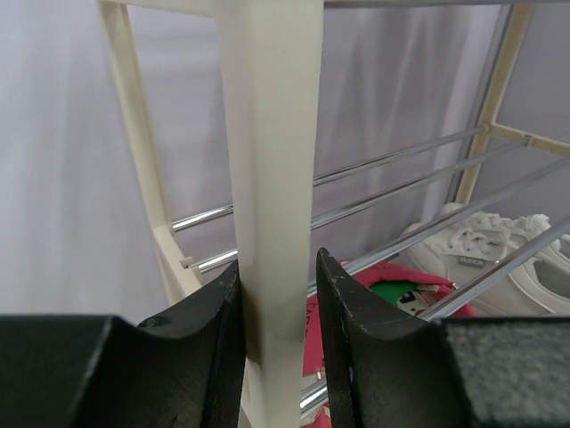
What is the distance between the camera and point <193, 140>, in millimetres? 312 mm
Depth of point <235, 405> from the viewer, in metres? 0.100 m
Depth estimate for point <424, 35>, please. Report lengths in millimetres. 409 mm
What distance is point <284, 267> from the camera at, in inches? 4.0 in
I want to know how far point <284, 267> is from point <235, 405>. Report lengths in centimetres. 4.2 cm
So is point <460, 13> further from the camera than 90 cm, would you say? no
